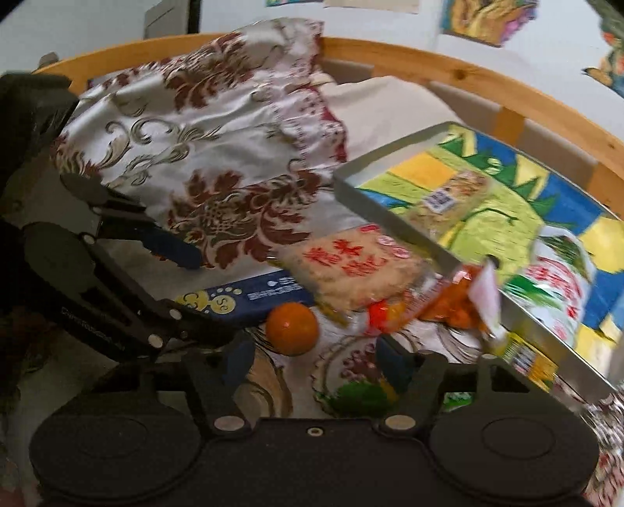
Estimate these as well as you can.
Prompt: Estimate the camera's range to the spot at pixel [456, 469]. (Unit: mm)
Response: Somewhere near 39 mm.

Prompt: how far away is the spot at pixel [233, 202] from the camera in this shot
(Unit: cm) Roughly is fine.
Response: 27 cm from the camera.

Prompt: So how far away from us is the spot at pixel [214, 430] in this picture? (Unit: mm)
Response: Estimated at 52 mm.

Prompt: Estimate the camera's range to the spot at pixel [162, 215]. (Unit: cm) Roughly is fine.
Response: Estimated at 25 cm.

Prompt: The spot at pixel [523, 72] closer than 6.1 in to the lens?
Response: No.

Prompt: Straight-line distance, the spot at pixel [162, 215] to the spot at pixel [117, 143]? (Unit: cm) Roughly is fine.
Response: About 16 cm apart.

